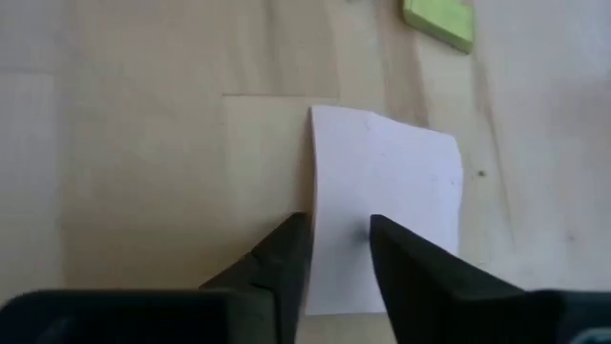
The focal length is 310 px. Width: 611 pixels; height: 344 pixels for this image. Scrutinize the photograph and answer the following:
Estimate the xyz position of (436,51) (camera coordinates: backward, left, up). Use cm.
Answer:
(-12.9, -5.4, 5.2)

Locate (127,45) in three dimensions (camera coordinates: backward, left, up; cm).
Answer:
(-7.4, 4.3, 3.2)

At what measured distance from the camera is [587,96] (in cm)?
19.5

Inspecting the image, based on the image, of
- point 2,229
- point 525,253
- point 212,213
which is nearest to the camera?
point 2,229

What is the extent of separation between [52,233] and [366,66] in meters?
0.103

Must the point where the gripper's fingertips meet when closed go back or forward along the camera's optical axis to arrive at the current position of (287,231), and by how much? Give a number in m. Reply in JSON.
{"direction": "back", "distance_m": 0.021}

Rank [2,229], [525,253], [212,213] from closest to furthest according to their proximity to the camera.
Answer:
[2,229] → [212,213] → [525,253]

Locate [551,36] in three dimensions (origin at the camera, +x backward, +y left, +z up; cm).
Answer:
(-17.3, -13.8, 7.8)

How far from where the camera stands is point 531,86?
0.534 feet

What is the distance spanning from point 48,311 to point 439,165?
0.413 feet

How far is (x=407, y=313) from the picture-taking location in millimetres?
75

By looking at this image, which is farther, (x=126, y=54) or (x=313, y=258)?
(x=313, y=258)

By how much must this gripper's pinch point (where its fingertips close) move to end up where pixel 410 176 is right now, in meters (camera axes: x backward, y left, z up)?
(-0.010, -0.030, 0.018)

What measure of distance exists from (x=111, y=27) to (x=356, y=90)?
74 millimetres

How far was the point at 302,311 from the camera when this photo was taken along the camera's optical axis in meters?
0.100

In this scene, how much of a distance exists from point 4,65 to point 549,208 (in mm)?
232

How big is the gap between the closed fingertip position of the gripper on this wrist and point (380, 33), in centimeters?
7.3

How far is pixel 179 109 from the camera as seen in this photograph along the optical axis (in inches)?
3.14

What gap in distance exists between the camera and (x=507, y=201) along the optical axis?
15.3 cm

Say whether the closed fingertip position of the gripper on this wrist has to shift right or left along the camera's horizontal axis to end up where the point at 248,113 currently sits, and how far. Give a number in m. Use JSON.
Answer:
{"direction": "left", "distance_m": 0.027}

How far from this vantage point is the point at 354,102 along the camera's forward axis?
109 millimetres

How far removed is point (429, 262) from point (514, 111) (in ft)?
0.415

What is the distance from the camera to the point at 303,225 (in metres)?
0.094

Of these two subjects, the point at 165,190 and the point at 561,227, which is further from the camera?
the point at 561,227

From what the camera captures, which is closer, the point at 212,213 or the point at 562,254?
the point at 212,213

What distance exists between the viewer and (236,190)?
0.294 ft
